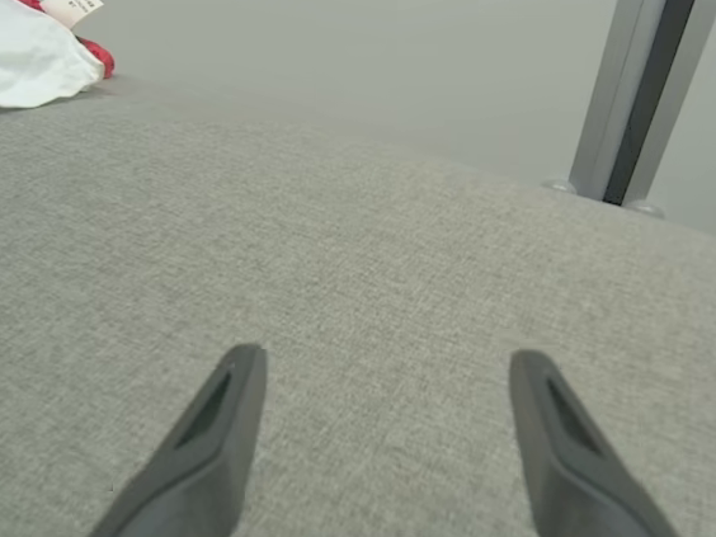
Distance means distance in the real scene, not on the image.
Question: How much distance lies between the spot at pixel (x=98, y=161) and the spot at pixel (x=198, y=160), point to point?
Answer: 3.9 cm

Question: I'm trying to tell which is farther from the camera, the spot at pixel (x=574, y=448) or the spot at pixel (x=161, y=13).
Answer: the spot at pixel (x=161, y=13)

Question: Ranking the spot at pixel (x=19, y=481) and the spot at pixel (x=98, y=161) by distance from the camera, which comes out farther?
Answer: the spot at pixel (x=98, y=161)

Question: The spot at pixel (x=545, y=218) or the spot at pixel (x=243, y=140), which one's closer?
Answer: the spot at pixel (x=545, y=218)

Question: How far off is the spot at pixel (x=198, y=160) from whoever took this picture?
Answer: 27.5 cm

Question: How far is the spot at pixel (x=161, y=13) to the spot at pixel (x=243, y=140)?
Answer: 48.9 cm

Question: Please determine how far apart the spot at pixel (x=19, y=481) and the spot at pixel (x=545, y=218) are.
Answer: 20.9 cm

